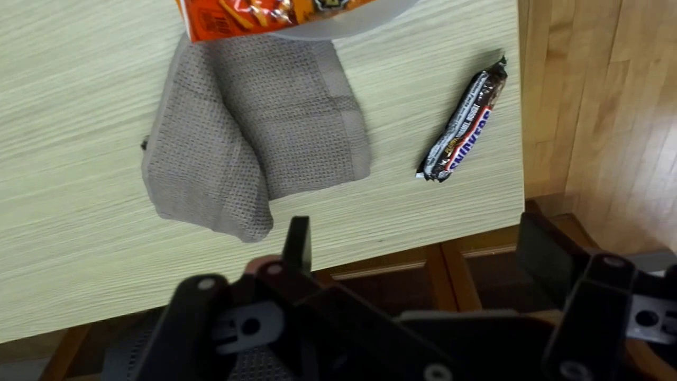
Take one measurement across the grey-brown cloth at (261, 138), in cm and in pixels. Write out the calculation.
Physical size ≈ 19.7 cm
Endpoints: (152, 128), (368, 149)
Size in the image = √((368 - 152)² + (149 - 128)²) = 217 px
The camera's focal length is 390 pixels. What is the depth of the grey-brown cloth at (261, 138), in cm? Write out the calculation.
Distance = focal length × physical size / size in the image = 390 × 19.7 / 217 = 35.4 cm
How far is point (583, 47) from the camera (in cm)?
98.5
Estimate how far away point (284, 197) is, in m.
0.437
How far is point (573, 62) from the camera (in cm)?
101.1
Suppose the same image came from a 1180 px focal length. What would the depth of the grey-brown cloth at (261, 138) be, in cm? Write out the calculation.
Distance = focal length × physical size / size in the image = 1180 × 19.7 / 217 = 107.1 cm
